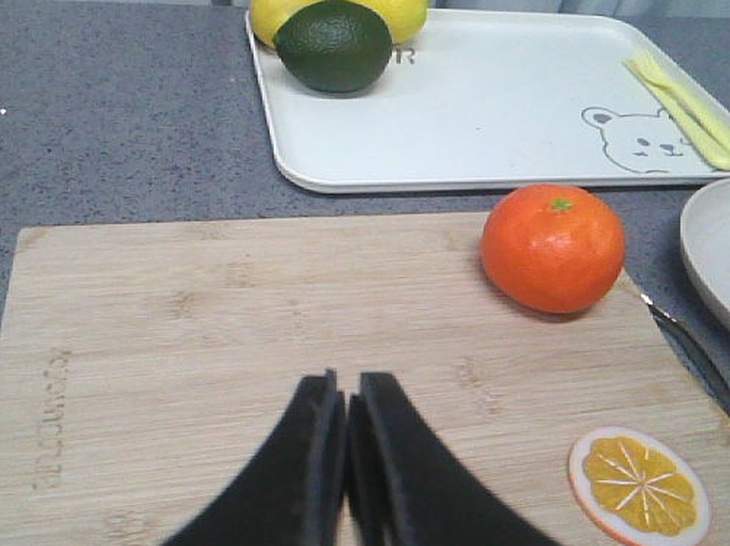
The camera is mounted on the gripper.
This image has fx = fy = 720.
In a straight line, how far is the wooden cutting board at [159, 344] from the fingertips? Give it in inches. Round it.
9 inches.
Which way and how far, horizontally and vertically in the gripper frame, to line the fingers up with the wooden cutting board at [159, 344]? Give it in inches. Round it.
Left 3 inches, down 3 inches.
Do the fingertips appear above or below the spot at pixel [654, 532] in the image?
Above.
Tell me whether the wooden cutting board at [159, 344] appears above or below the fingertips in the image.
Above.
